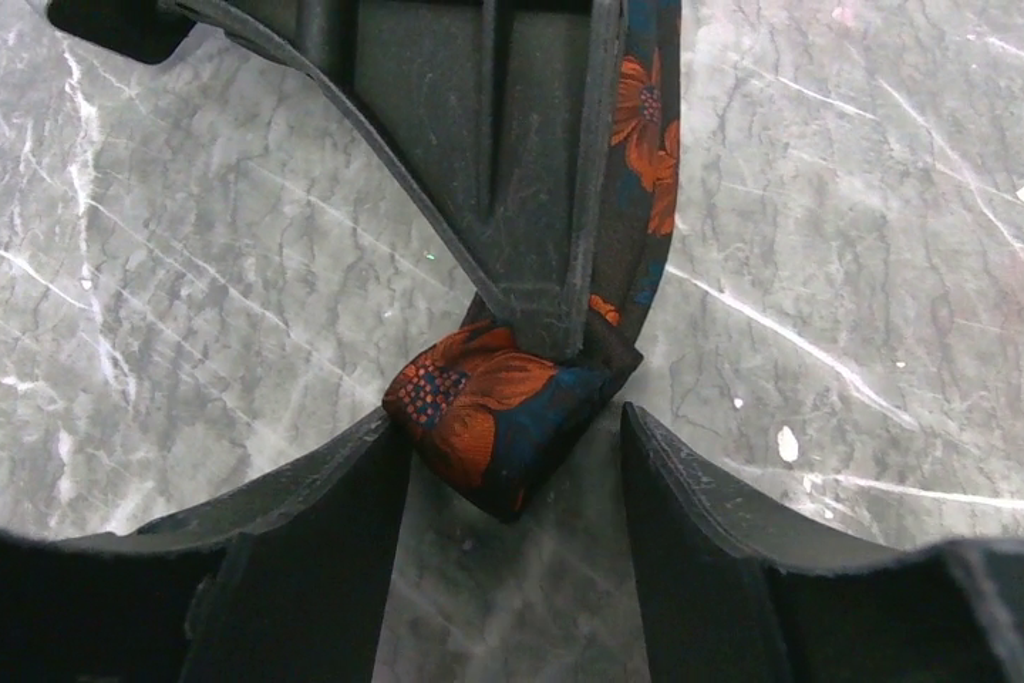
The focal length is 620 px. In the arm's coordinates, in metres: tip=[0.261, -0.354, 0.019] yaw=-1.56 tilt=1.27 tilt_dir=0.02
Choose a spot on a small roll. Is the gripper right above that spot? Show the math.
Small roll: at (501, 413)
Where the gripper would land: (518, 417)
Error right in the image ~ -0.001 m
Error up in the image ~ -0.006 m
Image right, in the arm's axes = (cos(yaw), sin(yaw)) = (cos(-1.56), sin(-1.56)) = (0.011, -1.000)
Image up, in the arm's axes = (-sin(yaw), cos(yaw)) = (1.000, 0.011)
Move = error right * image right + error up * image up = -0.001 * (0.011, -1.000) + (-0.006) * (1.000, 0.011) = (-0.006, 0.001) m
Target = tip + move = (0.261, -0.354) + (-0.006, 0.001) = (0.255, -0.353) m
Length of the move = sqrt((-0.006)**2 + 0.001**2) = 0.006 m
Lined up (within 0.02 m)? 0.006 < 0.02, so yes
